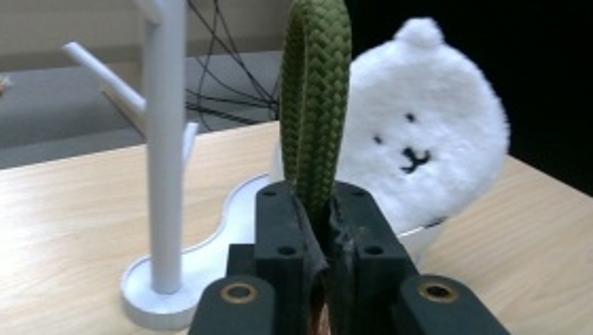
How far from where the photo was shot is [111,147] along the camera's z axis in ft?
5.57

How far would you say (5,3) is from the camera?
1.28 m

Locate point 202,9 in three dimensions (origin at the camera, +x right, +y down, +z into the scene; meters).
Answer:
(-0.345, -0.574, 1.681)

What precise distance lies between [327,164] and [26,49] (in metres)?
1.56

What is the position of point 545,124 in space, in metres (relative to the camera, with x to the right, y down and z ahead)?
(0.530, -0.092, 1.010)

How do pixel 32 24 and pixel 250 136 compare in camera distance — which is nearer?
pixel 250 136

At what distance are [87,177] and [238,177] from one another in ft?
0.46

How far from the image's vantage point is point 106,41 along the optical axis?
1.52 m

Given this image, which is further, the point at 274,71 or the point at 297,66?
the point at 274,71

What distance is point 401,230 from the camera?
30.6cm

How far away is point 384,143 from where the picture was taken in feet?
1.02

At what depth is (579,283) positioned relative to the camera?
397mm

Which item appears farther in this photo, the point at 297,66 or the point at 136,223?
the point at 136,223

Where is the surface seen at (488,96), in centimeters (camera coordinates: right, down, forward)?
(12.7, -4.7, 31.4)

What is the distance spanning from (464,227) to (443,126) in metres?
0.16

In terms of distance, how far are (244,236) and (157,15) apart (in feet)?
0.63

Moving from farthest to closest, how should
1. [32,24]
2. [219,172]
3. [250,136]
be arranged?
[32,24] → [250,136] → [219,172]

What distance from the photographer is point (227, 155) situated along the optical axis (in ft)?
1.60

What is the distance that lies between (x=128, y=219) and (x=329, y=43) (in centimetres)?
32.2

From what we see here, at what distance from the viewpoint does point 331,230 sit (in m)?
0.10

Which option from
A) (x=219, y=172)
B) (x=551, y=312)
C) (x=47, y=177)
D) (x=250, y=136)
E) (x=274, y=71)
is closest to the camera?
(x=551, y=312)

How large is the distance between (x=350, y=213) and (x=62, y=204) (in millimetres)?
343

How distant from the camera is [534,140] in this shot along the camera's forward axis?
3.402 feet
